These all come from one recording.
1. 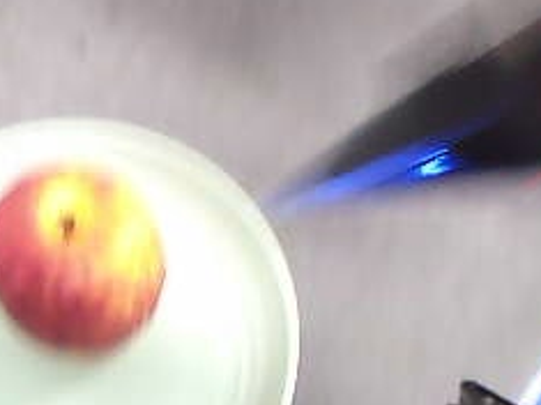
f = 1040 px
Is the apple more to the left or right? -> left
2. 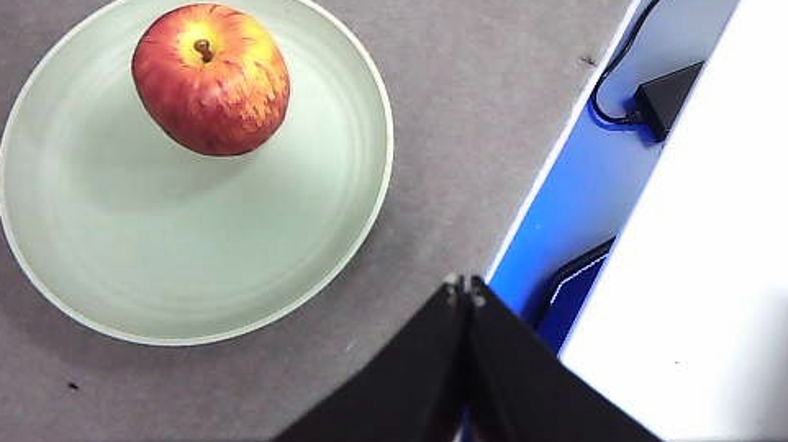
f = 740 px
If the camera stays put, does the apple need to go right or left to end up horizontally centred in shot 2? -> right
